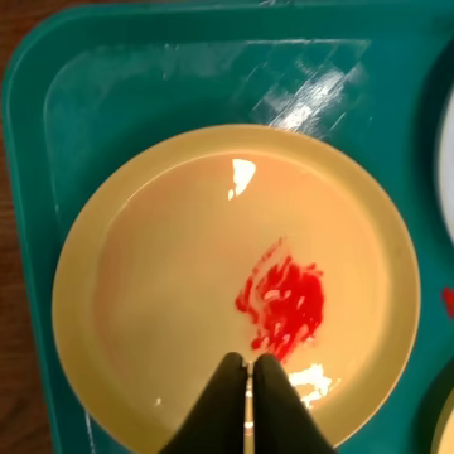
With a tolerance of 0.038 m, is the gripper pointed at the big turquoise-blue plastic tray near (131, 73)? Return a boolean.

false

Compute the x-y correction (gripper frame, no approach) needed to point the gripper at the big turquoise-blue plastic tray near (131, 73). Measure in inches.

Left by 2.3 in, up by 2.0 in.

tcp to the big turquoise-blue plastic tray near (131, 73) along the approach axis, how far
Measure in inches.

Approximately 5.8 in.

